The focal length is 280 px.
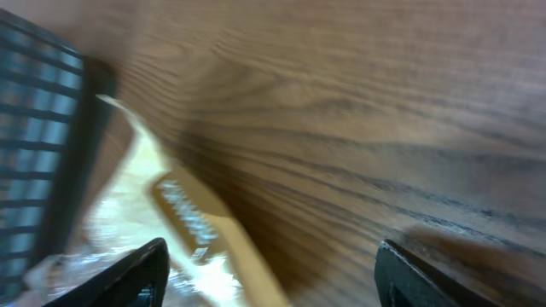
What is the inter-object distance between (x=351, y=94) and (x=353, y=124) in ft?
0.054

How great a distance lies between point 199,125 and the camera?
0.727ft

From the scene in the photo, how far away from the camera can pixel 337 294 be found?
0.130 metres

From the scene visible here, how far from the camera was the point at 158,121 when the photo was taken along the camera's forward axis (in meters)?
0.266

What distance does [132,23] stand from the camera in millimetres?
352

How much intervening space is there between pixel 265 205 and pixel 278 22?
12.1 cm

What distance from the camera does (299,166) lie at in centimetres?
15.6

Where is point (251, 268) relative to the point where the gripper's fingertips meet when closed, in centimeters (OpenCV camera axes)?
(-0.9, 2.0, 3.5)

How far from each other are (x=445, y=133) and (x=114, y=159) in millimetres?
325

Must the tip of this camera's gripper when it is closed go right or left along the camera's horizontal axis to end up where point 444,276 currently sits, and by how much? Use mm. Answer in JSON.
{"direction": "right", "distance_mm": 42}

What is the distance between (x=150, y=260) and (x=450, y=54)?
139 millimetres

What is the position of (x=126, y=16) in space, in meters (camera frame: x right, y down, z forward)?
(-0.194, -0.183, 0.370)

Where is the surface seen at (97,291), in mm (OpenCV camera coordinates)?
(-38, 30, 60)

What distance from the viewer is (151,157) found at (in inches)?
6.99

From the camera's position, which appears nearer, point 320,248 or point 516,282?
point 516,282

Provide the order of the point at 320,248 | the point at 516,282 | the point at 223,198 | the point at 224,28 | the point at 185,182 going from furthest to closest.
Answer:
the point at 224,28 → the point at 223,198 → the point at 185,182 → the point at 320,248 → the point at 516,282

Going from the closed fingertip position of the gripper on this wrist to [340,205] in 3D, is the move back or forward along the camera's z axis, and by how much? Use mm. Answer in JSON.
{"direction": "forward", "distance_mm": 41}

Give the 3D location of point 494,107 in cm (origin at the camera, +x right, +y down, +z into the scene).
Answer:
(8.5, -1.7, 10.4)

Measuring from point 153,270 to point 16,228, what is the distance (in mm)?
359

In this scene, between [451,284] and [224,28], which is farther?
[224,28]

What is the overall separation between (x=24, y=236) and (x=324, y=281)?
0.381 m

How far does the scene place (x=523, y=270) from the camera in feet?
0.302

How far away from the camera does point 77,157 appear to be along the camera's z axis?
0.343m

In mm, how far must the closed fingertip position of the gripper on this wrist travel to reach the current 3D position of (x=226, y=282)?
45

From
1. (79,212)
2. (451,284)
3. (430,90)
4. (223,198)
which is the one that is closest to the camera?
(451,284)

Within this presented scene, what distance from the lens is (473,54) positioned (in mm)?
111

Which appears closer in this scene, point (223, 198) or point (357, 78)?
point (357, 78)
